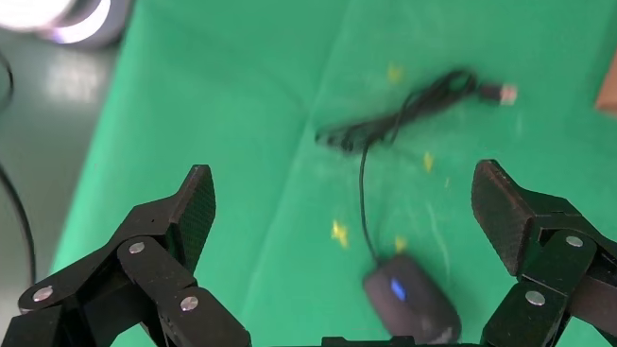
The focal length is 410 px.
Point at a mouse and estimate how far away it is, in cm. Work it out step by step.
Pixel: (411, 299)
Opposite edges: (385, 327), (437, 284)
Span in pixels = √((437 - 385)² + (327 - 284)²) = 67 px
True span ≈ 5.8 cm
Distance = focal length · true span / span in pixels = 410 · 5.8 / 67 = 35.5 cm
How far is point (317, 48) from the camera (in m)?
0.340
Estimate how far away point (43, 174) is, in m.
0.334
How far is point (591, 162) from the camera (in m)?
0.385
